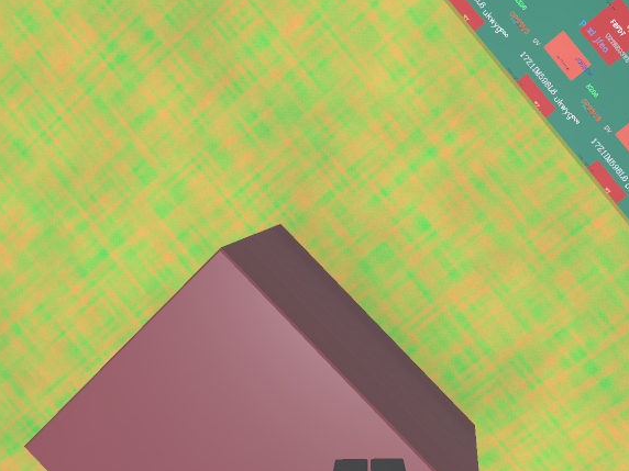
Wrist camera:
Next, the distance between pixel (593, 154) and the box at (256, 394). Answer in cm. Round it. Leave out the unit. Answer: 91
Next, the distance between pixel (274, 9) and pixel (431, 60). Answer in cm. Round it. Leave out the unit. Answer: 8
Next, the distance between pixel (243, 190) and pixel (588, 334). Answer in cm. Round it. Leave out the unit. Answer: 18
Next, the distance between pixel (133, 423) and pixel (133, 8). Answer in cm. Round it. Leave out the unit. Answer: 19
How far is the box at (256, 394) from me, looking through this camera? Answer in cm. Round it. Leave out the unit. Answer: 25
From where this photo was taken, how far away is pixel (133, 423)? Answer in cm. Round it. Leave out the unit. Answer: 26
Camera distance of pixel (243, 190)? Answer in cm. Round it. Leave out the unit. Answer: 34
